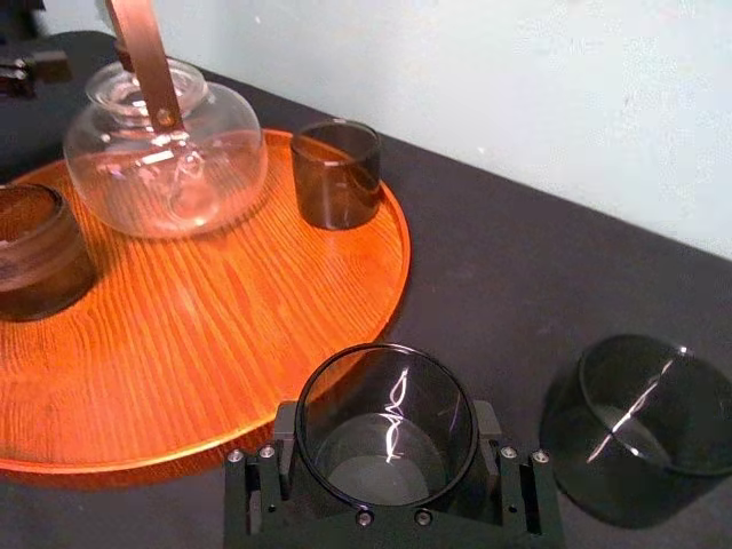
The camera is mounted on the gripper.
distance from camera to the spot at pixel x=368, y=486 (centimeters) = 18.2
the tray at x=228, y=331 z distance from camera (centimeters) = 27.2
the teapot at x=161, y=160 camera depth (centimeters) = 29.0
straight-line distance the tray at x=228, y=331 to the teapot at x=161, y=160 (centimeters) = 12.1
